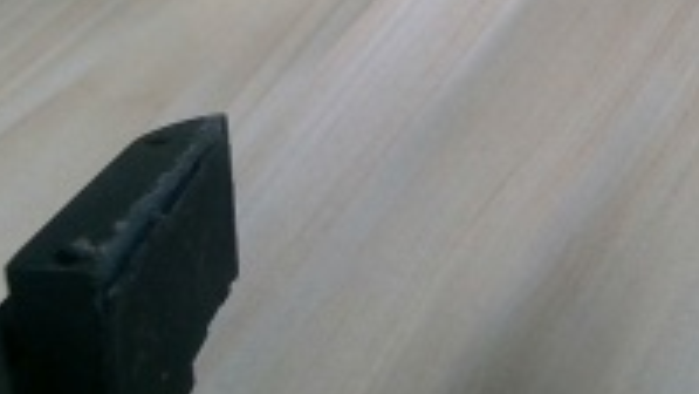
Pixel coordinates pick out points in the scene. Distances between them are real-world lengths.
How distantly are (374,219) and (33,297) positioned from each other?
98mm

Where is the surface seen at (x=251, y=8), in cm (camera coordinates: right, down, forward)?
(-2.4, -4.6, 18.8)

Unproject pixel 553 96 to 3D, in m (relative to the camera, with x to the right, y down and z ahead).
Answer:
(0.047, -0.023, 0.171)

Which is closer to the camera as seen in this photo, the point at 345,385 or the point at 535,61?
the point at 345,385

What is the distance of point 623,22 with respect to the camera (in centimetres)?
17.8

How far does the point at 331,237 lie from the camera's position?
0.162 meters

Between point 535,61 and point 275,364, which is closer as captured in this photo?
point 275,364

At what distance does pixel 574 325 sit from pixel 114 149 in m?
0.105

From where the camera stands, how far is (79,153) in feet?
0.574

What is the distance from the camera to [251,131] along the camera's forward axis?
0.174 m

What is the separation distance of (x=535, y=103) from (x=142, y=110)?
8.9 centimetres

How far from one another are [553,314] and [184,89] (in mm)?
96

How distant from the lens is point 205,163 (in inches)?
3.47

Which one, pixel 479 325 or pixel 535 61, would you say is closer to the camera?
pixel 479 325

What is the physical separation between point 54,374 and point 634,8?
6.16 inches

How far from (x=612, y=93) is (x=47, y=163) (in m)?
0.127

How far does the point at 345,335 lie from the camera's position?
0.503 ft

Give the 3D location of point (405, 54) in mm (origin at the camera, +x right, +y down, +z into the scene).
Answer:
(14, -34, 179)

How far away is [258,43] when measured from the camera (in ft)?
0.601

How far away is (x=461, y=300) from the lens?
0.154 metres

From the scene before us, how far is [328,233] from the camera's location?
6.38 inches
